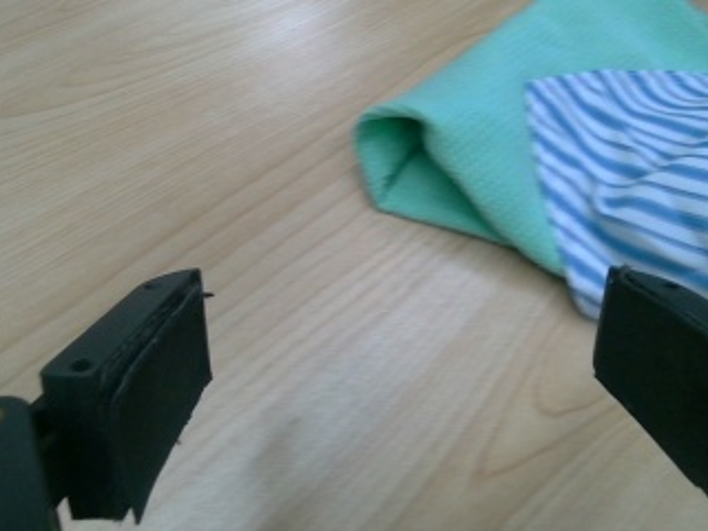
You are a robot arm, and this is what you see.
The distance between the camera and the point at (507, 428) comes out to 14.9 centimeters.
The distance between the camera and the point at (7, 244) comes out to 17.6 centimeters.
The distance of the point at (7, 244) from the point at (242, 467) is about 12.2 centimeters.
